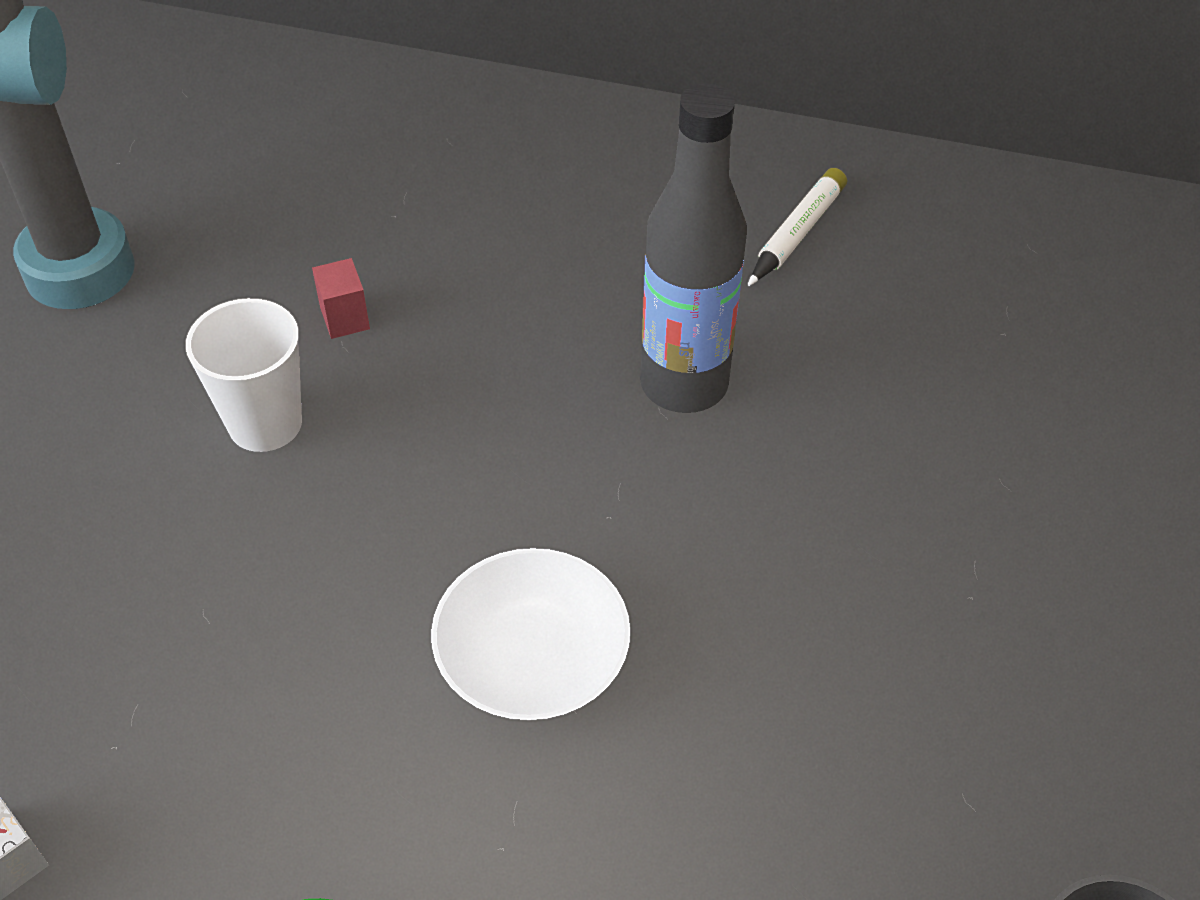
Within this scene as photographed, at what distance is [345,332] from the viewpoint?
3.242 ft

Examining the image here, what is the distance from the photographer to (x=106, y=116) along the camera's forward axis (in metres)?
1.135

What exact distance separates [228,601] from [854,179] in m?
0.565

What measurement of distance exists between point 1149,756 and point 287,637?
0.494 meters

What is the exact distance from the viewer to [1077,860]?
2.492ft

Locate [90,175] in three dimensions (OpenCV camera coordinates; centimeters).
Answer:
(-38.7, -20.9, 109.1)

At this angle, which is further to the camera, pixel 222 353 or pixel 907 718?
pixel 222 353

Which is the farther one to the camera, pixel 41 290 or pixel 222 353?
pixel 41 290

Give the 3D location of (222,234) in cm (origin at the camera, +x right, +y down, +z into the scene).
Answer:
(-27.7, -15.8, 105.2)

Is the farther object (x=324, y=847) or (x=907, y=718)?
(x=907, y=718)

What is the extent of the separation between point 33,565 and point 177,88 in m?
0.462

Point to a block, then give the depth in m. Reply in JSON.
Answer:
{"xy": [341, 298], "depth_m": 0.963}

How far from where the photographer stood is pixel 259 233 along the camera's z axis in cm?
105.3

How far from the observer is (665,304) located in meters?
0.878

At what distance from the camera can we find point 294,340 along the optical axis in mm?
876

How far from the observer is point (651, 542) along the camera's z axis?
88.4 centimetres

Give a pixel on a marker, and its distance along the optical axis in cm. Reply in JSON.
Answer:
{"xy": [799, 223], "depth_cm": 103.9}

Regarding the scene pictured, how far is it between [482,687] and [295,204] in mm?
442

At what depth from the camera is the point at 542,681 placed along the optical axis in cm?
81.9
